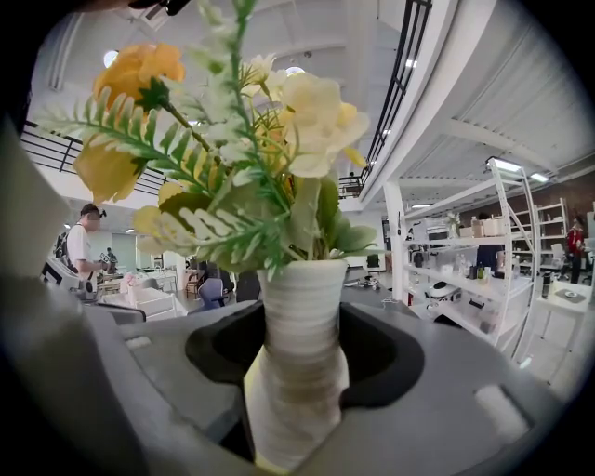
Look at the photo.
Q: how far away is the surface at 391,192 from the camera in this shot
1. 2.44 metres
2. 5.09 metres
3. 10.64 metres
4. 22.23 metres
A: 1
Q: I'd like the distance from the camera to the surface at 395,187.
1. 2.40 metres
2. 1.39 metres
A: 1
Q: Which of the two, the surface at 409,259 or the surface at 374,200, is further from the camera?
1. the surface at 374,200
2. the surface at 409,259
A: 1
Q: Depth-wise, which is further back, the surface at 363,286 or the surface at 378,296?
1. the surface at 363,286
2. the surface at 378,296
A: 1
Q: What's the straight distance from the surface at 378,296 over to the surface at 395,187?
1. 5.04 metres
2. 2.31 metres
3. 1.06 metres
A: 2
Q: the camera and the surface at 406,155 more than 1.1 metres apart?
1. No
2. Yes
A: 2
